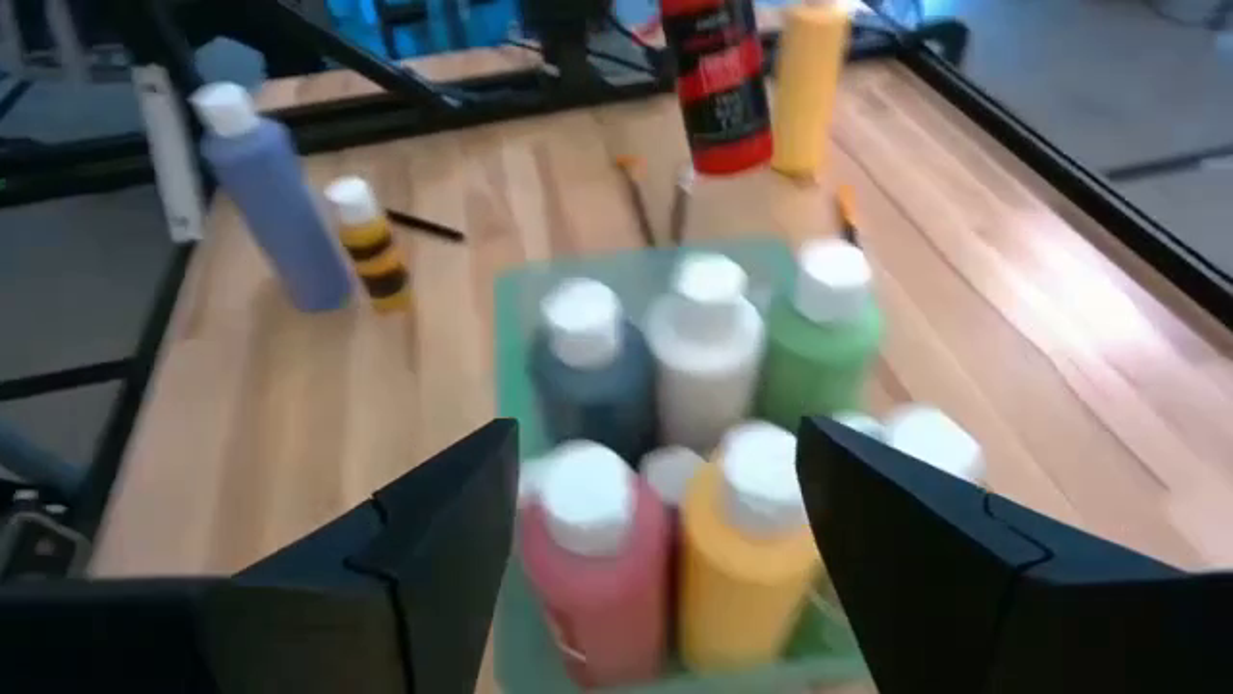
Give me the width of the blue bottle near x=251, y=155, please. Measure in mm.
I'd estimate 44 mm.

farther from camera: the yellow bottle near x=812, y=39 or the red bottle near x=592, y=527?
The yellow bottle sits farther back.

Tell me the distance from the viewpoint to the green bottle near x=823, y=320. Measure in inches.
Estimated at 9.8 in.

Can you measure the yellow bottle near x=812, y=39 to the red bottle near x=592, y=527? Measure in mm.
Looks like 438 mm.

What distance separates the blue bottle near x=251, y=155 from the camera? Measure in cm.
About 37.9 cm from the camera.

